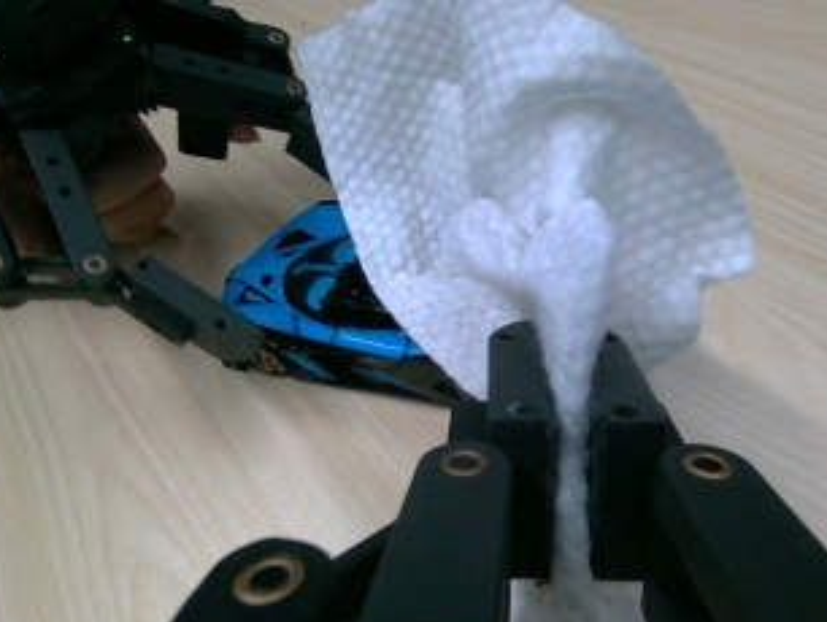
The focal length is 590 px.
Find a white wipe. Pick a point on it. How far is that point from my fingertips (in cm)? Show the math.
Where the fingertips would meet: pixel (537, 358), depth ≈ 11.2 cm
White wipe: pixel (528, 177), depth ≈ 11.4 cm
Forward = object depth - fingertip depth = 11.4 - 11.2 = 0.2 cm
Right of the fingertips ≈ -0.2 cm
Down from the fingertips ≈ -3.5 cm
Total distance = sqrt(forward^2 + right^2 + down^2) = sqrt(0.2^2 + (-0.2)^2 + (-3.5)^2) = 3.5 cm
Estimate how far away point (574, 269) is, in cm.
9.3
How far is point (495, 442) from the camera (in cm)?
7.6
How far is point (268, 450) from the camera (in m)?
0.187
